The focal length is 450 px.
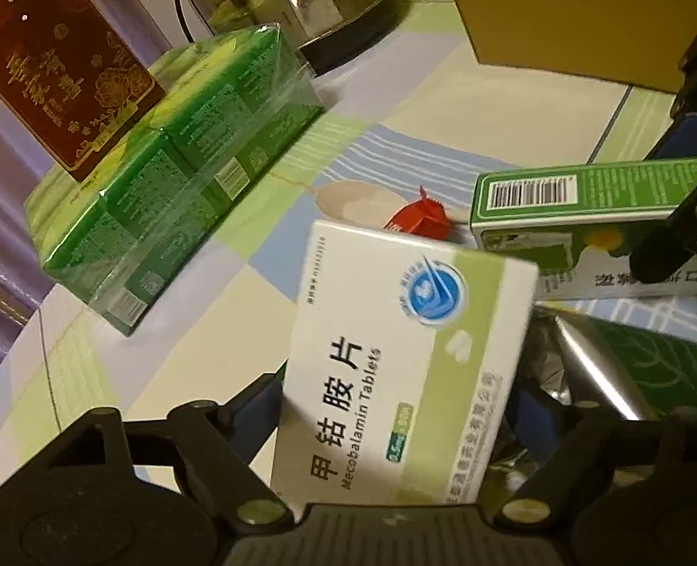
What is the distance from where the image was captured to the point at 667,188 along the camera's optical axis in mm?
135

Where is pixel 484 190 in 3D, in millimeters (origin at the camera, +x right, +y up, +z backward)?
(55, 37, -176)

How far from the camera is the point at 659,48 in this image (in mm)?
204

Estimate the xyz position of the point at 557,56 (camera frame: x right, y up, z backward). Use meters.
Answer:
(0.146, 0.163, -0.271)

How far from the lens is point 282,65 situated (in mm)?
339

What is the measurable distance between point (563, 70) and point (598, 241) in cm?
19.6

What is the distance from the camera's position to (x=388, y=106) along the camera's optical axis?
1.144 feet

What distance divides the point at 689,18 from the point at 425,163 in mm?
198

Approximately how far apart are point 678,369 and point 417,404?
90 millimetres

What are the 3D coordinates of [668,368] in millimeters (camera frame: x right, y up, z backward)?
(104, -29, -120)

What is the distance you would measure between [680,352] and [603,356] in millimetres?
36

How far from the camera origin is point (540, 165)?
24.3cm

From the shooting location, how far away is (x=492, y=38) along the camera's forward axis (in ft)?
0.985

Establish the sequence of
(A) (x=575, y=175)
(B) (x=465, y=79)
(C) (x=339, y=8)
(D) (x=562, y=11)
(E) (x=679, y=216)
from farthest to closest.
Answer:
1. (C) (x=339, y=8)
2. (B) (x=465, y=79)
3. (D) (x=562, y=11)
4. (A) (x=575, y=175)
5. (E) (x=679, y=216)

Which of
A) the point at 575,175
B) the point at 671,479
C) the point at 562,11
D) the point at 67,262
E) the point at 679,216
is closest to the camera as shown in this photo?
the point at 671,479

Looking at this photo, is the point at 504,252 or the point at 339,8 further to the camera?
the point at 339,8

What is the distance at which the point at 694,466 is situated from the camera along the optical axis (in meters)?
0.055

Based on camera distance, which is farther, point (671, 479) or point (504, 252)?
point (504, 252)

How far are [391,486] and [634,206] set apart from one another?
0.417 feet

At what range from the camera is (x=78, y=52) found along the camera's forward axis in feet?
0.891

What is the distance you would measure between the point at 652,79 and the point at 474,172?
142 mm

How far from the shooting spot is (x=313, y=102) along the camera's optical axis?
37.9 centimetres

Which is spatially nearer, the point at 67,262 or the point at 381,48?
the point at 67,262
